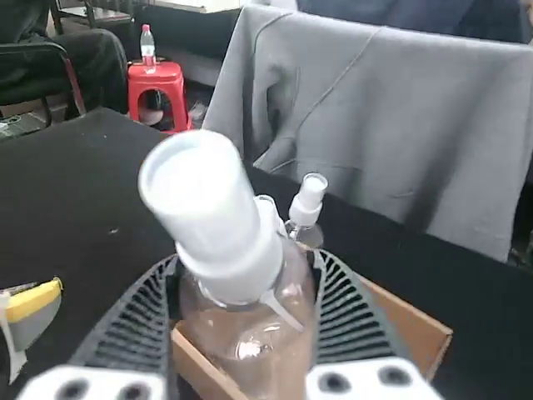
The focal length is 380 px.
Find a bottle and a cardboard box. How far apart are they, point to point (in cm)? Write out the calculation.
Bottle: at (302, 228), depth ~ 30.5 cm
Cardboard box: at (425, 335), depth ~ 30.3 cm
Difference across the image ~ 12.9 cm
Depth difference = 30.5 - 30.3 = 0.2 cm
Total distance = sqrt(difference across the image**2 + depth difference**2) = sqrt(12.9**2 + 0.2**2) = 12.9 cm
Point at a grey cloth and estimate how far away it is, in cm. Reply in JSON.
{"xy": [413, 121], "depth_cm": 61.2}
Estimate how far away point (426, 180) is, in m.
0.676
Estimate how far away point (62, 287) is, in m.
0.378
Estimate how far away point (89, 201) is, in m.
0.489
